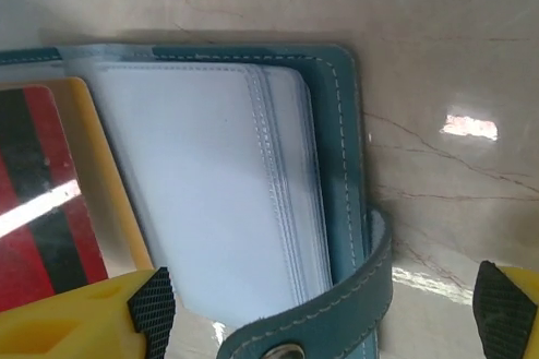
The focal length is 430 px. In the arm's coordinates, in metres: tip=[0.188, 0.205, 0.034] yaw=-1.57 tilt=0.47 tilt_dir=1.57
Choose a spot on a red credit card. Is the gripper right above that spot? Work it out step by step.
Red credit card: at (16, 193)
Where the gripper would land: (323, 290)
Gap right in the picture: about -0.095 m
Gap up in the picture: about 0.003 m
Picture right, in the arm's axes = (cos(yaw), sin(yaw)) = (cos(-1.57), sin(-1.57)) = (0.001, -1.000)
Picture up, in the arm's axes = (-sin(yaw), cos(yaw)) = (1.000, 0.001)
Move = gap right * picture right + gap up * picture up = -0.095 * (0.001, -1.000) + 0.003 * (1.000, 0.001) = (0.003, 0.095) m
New position = tip + move = (0.188, 0.205) + (0.003, 0.095) = (0.191, 0.300) m
Length of the move = sqrt(0.003^2 + 0.095^2) = 0.095 m
Lined up (within 0.02 m)? 0.095 >= 0.02, so no
